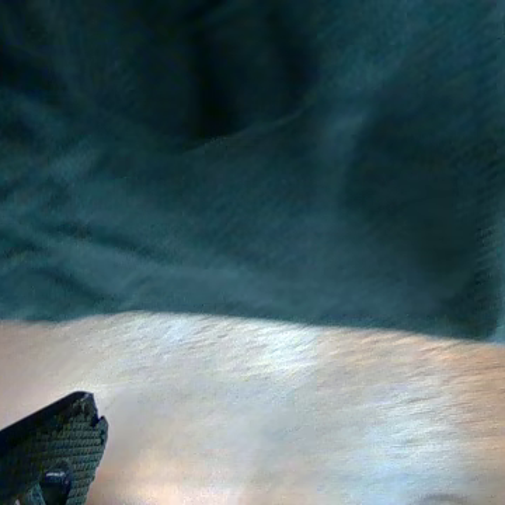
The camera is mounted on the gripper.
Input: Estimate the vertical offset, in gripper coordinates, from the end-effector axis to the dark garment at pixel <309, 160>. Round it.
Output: Shift 2 inches up.
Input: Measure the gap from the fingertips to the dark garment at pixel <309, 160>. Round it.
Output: About 2 inches straight-line.
